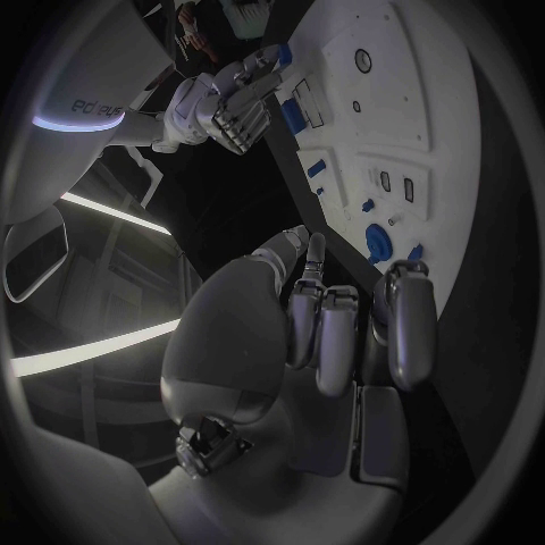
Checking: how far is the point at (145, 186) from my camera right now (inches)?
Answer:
Depth: 42.4 in.
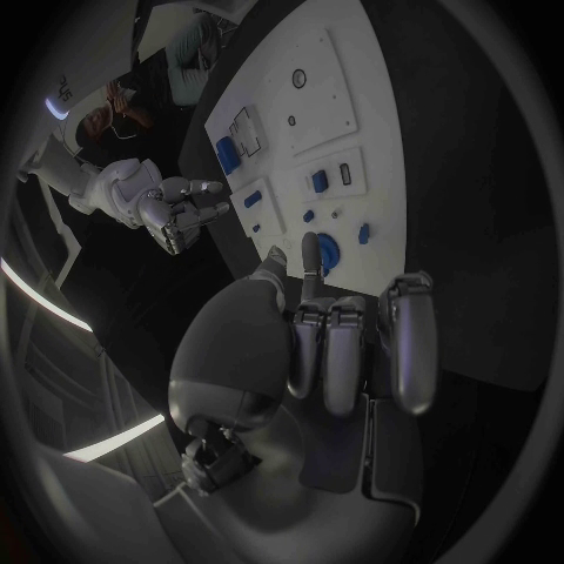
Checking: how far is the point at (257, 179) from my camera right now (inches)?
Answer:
Depth: 12.1 in.
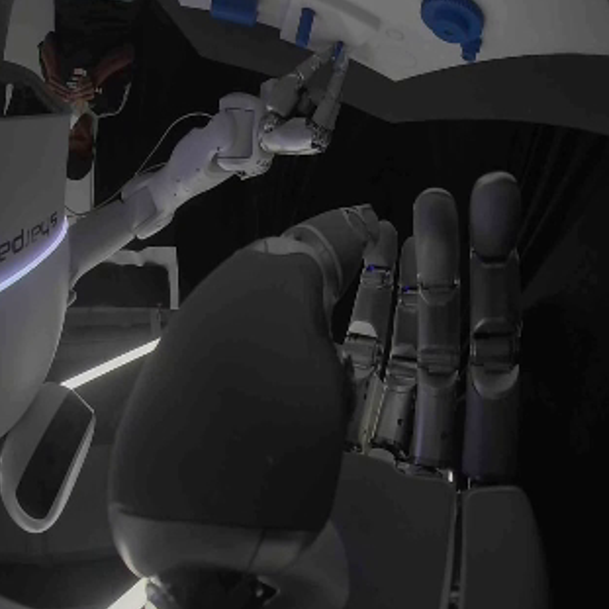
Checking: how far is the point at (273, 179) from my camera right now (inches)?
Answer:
Depth: 52.6 in.
